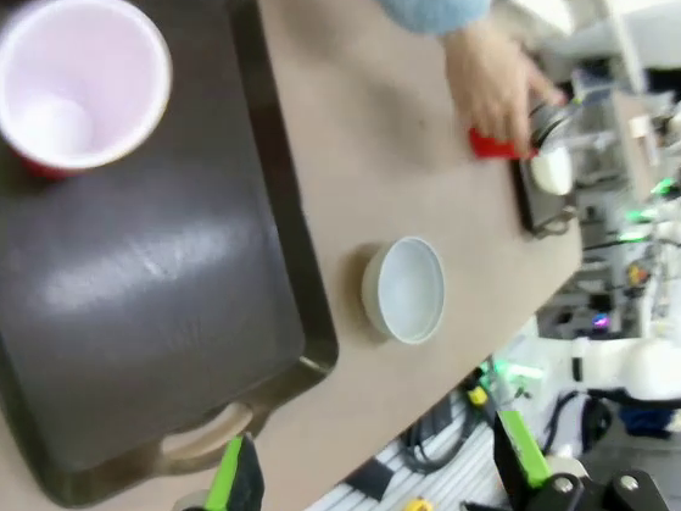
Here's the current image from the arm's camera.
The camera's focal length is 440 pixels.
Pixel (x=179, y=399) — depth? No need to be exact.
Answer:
Around 33 centimetres
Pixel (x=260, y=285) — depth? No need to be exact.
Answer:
Around 39 centimetres
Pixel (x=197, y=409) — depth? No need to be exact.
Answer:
Around 34 centimetres
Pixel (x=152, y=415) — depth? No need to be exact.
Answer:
Around 31 centimetres
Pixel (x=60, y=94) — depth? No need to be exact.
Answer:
Around 25 centimetres
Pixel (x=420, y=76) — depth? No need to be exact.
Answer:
Around 57 centimetres
